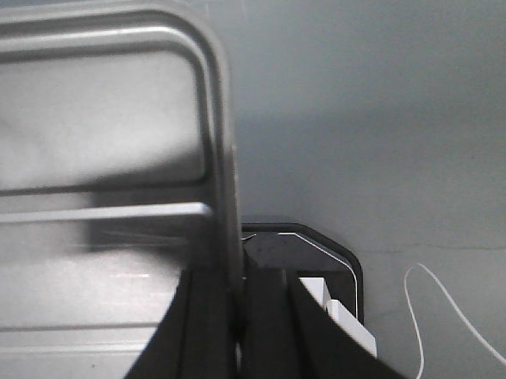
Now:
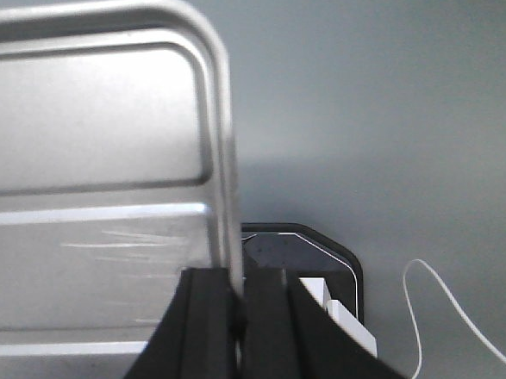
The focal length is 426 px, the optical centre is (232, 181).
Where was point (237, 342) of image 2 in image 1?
on the gripper
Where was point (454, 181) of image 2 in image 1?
[454, 181]
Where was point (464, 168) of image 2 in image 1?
[463, 168]
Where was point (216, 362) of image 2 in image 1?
on the gripper
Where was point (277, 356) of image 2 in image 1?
on the gripper
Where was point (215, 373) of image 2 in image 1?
on the gripper
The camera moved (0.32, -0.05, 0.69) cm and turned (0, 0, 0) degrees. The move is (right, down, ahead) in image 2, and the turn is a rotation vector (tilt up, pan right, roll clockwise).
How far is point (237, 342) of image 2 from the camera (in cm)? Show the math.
In image 1: it moves with the camera, so can't triangulate
Estimated depth ≈ 10.5 cm
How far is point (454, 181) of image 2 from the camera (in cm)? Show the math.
In image 1: (454, 181)
Lens distortion: small
With the camera's turn undone = (454, 181) rotated by (0, 0, 0) degrees = (454, 181)
Parallax in x = 454 − 454 = 0 px, too small to triangulate
Estimated depth ≈ 91.3 cm
